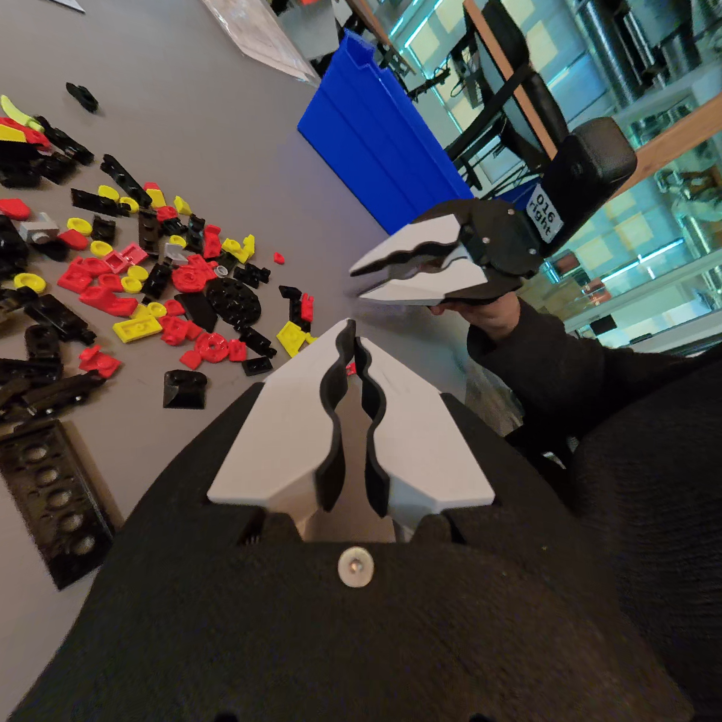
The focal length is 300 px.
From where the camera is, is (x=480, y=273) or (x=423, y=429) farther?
(x=480, y=273)

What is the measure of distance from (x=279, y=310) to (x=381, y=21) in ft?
23.271

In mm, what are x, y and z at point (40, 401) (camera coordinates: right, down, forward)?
(-103, 13, 97)

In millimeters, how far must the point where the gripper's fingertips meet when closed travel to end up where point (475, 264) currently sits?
144

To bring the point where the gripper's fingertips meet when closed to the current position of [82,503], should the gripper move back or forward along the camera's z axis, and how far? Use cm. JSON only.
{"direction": "back", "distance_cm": 5.5}

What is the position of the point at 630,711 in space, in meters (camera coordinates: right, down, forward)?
(0.033, 0.043, 0.037)

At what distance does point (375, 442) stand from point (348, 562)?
0.098 ft

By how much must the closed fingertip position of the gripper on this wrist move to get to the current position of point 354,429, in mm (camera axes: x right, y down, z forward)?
(-5, 61, 54)

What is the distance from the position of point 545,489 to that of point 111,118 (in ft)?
0.907

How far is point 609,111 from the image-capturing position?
4.481 meters

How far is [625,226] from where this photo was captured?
4.749 metres

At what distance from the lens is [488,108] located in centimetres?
129.6

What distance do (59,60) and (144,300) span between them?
0.156 m

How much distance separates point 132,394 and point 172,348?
1.11 inches

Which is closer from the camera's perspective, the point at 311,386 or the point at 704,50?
the point at 311,386

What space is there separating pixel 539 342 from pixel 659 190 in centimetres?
635.1

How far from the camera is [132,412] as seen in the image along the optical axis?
0.121m

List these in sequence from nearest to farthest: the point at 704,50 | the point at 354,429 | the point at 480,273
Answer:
the point at 354,429 → the point at 480,273 → the point at 704,50

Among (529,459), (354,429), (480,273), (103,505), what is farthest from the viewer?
(529,459)

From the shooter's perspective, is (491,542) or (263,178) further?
(263,178)

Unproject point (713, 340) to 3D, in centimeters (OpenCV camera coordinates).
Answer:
(276.5, -16.4, 237.8)

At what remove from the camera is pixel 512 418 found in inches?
43.71

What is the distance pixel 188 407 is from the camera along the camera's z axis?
13.6 centimetres

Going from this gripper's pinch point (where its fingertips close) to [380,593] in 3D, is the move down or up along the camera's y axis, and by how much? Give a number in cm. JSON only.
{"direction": "down", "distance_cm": 5.1}

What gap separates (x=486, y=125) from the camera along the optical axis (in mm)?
1340

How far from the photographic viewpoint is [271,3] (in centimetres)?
233.5

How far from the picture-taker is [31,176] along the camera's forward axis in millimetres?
128
